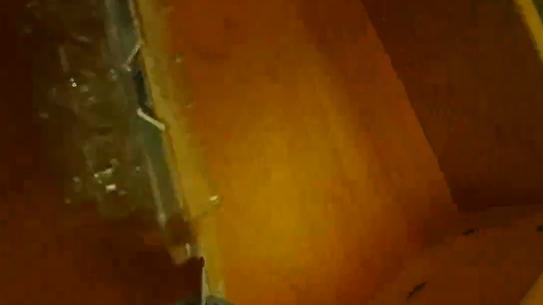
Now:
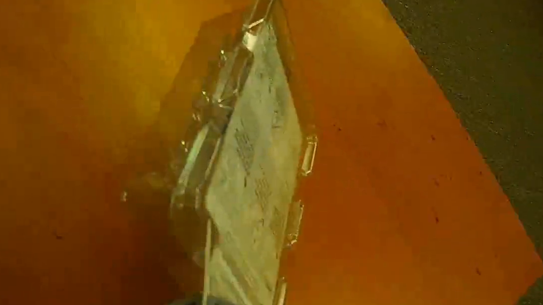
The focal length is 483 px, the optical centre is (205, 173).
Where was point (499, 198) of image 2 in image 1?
out of view
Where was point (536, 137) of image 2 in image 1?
out of view
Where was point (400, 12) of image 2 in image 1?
out of view
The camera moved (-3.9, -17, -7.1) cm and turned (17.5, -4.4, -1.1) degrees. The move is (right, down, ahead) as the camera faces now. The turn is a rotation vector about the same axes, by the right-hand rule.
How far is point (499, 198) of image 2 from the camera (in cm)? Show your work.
In image 1: out of view, so can't triangulate
Depth: about 30.8 cm
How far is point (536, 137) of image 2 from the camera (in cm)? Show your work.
In image 1: out of view, so can't triangulate
Depth: about 154.5 cm
